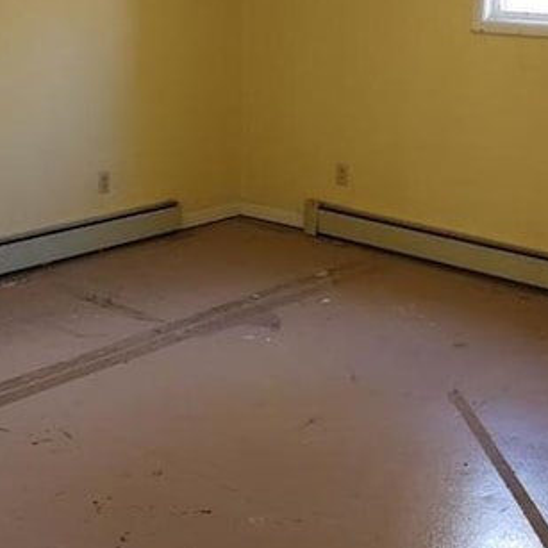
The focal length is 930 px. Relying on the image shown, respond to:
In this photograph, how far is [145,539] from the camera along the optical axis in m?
2.46

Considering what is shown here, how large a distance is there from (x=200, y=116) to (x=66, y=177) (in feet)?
3.13

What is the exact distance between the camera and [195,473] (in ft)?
9.09

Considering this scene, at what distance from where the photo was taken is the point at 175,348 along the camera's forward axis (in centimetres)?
365

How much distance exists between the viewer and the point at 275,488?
2.71 metres

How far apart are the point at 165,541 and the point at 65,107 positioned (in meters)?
2.60

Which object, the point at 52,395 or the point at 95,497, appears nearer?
the point at 95,497

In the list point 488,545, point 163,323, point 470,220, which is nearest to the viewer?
point 488,545

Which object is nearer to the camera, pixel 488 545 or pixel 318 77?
pixel 488 545

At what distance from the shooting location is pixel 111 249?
190 inches

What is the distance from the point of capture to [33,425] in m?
3.02

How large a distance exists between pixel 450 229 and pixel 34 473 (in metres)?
2.62

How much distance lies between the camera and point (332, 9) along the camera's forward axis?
4.83 m

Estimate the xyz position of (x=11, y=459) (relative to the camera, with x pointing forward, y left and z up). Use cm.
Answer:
(282, 76, -53)

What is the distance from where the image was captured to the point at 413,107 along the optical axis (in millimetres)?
4672

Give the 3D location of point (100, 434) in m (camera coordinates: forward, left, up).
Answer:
(2.98, 0.54, -0.49)

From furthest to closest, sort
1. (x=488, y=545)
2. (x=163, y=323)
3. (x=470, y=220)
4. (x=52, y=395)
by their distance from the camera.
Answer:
(x=470, y=220) → (x=163, y=323) → (x=52, y=395) → (x=488, y=545)

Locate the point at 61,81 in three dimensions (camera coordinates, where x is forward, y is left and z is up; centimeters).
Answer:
(442, 102, 93)

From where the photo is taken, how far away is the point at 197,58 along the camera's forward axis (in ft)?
16.6

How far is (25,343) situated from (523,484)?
193 cm

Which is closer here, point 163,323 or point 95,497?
point 95,497

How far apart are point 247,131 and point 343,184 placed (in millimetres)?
728

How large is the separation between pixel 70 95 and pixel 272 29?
1279 mm
